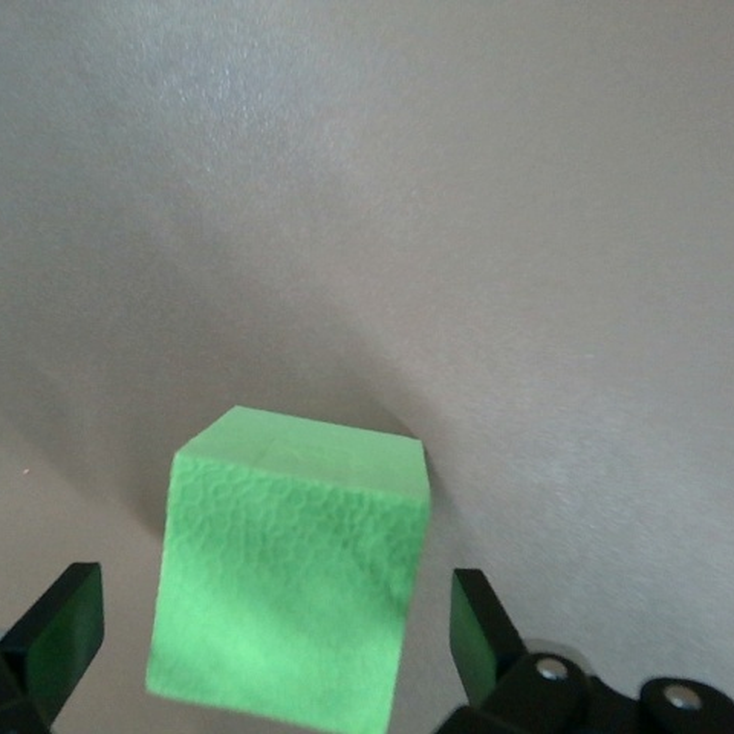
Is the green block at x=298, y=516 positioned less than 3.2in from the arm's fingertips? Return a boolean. true
